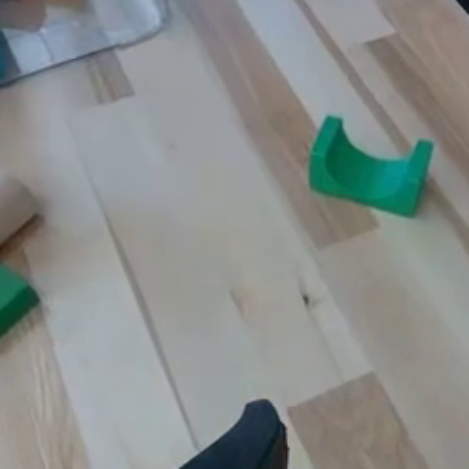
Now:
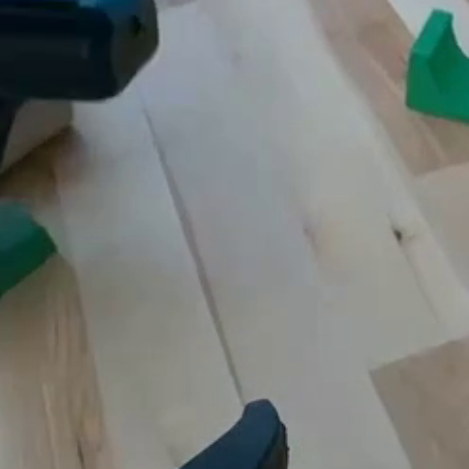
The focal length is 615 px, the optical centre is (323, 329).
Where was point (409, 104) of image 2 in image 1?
[311, 187]
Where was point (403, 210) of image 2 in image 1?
[310, 279]
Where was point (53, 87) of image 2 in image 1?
moved
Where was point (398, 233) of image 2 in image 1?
[305, 298]
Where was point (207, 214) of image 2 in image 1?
[155, 288]
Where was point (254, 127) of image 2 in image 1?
[189, 211]
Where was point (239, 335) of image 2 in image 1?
[187, 387]
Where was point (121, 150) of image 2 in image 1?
[81, 234]
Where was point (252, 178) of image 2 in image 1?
[190, 256]
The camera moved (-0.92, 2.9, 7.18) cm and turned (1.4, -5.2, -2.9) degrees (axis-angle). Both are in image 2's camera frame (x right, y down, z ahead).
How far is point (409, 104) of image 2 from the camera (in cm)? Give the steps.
Match in image 1: (311, 187)
Lens distortion: small
With the camera's turn undone = (311, 187) rotated by (-1.4, 5.2, 2.9) degrees = (374, 203)
Disparity in y = 203 − 104 = 99 px
Pixels from centre = 203 − 329 = -126 px
Depth = (focal length × move down − pixels from centre × move ahead) ÷ disparity = (615 × 2.9 − (-126) × 7.18) ÷ 99 = (1783.5 − (-904.68)) ÷ 99 = 2688.18 ÷ 99 = 27.2 cm
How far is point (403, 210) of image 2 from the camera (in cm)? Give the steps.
Match in image 1: (310, 279)
Lens distortion: small
With the camera's turn undone = (310, 279) rotated by (-1.4, 5.2, 2.9) degrees = (368, 295)
Disparity in y = 295 − 210 = 85 px
Pixels from centre = 295 − 329 = -34 px
Depth = (focal length × move down − pixels from centre × move ahead) ÷ disparity = (615 × 2.9 − (-34) × 7.18) ÷ 85 = (1783.5 − (-244.12)) ÷ 85 = 2027.62 ÷ 85 = 23.9 cm
